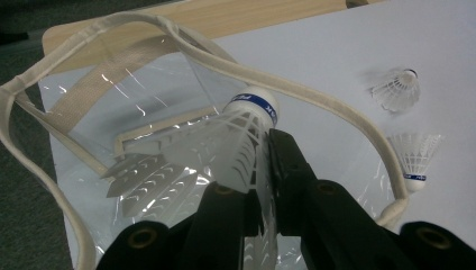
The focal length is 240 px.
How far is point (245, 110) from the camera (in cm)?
13.3
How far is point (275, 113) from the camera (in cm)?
15.6
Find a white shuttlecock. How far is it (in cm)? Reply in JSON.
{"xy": [415, 146], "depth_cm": 32.5}
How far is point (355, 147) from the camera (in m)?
0.359
